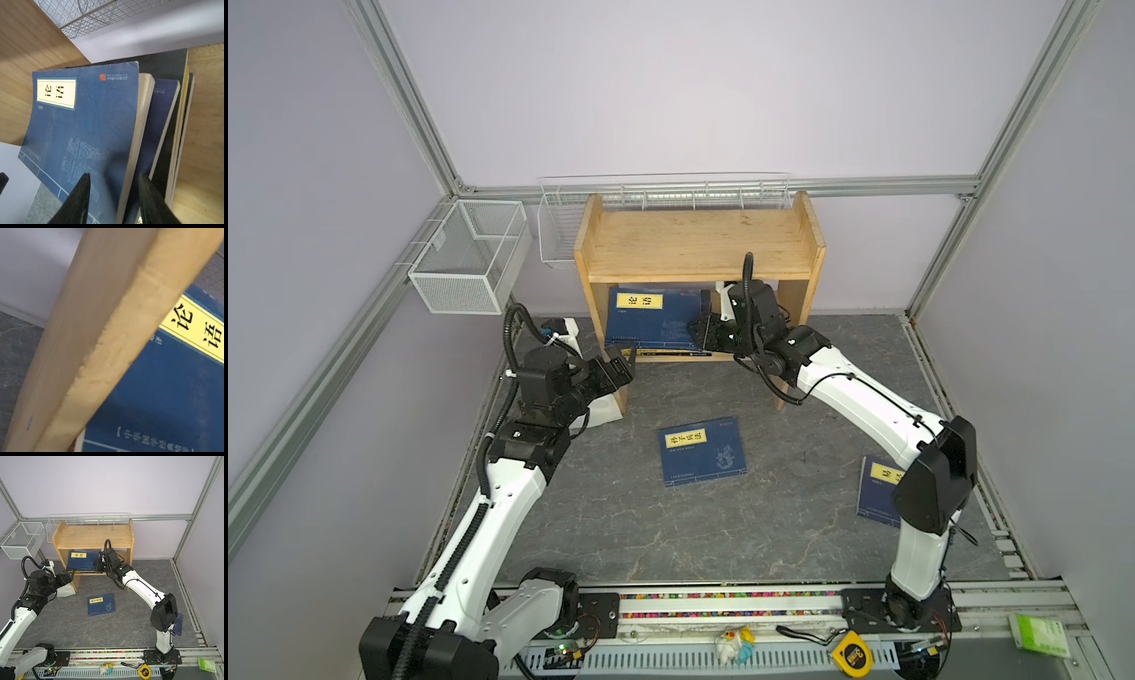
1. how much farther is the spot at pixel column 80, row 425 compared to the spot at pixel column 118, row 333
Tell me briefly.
Roughly 3.4 cm farther from the camera.
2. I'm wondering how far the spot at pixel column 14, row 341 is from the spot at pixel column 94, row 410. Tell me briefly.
approx 40.6 cm
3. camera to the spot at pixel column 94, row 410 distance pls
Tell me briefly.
I'd say 11.7 cm.
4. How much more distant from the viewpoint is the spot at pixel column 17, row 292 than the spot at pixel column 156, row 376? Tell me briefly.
Roughly 37.9 cm farther from the camera.
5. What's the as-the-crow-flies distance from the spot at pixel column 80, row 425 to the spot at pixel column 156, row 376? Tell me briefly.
Approximately 5.6 cm.
